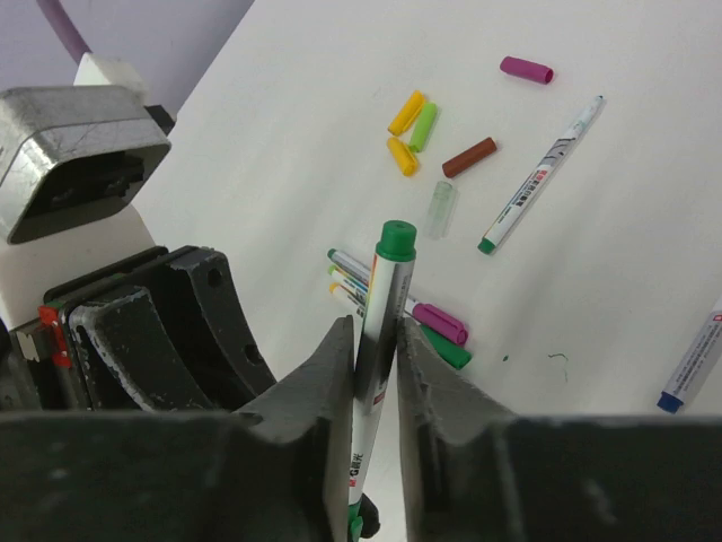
Q1. Could you check if pixel (254, 367) is closer to the camera than 90 mm? Reply YES or NO.
A1. NO

Q2. How far is pixel (77, 238) away from pixel (134, 151) (mm)?
A2. 40

Q3. How far off is pixel (77, 238) from whoever took this picture (mm)?
A3. 162

Q4. Which one is closer to the lens, pixel (310, 478) or pixel (284, 311), in this image?
A4. pixel (310, 478)

Q5. Give the depth of pixel (317, 405) relative to the camera. Give it in mm.
A5. 82

